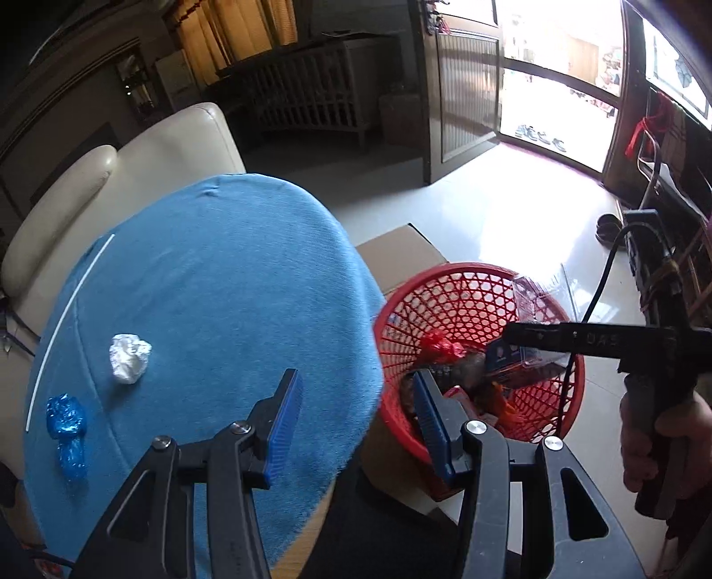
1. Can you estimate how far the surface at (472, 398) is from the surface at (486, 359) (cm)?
My estimate is 5.1 centimeters.
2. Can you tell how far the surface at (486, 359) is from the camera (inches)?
Roughly 11.2 inches from the viewpoint.
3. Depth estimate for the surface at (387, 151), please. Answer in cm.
Roughly 168.2 centimeters from the viewpoint.
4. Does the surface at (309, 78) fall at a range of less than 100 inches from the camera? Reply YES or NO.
YES.
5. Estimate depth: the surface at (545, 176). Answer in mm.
Roughly 1315 millimeters from the viewpoint.
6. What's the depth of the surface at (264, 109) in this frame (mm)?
Somewhere near 1834 millimeters.
